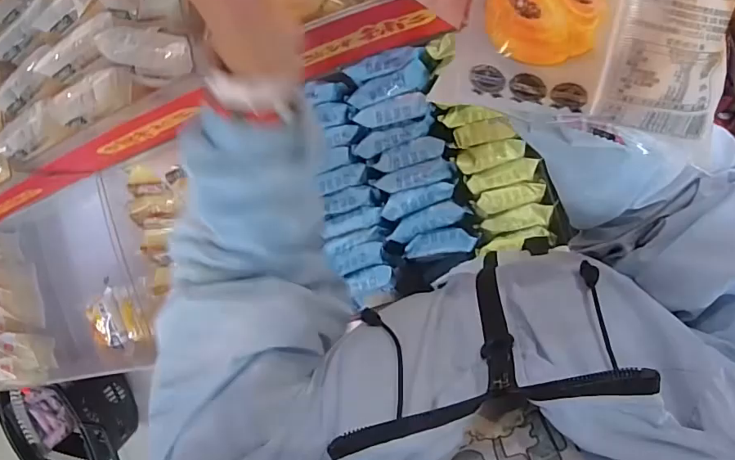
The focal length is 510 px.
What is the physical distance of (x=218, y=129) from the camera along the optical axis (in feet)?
0.929

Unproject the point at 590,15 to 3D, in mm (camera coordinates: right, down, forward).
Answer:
(64, -62, 127)

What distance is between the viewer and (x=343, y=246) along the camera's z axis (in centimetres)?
59.2

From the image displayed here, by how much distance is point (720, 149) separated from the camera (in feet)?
0.901

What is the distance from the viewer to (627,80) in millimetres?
140

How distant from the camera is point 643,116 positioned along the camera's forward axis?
0.495 ft

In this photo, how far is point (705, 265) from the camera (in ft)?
0.680

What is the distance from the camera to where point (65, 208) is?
80.5 cm

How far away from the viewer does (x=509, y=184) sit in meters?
0.537

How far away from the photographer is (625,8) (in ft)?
0.400
